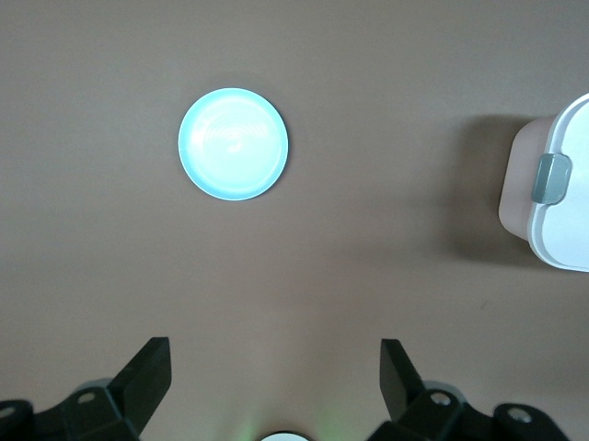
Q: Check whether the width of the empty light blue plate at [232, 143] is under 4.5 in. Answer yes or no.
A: No
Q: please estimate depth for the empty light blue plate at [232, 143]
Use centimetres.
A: The depth is 60 cm.
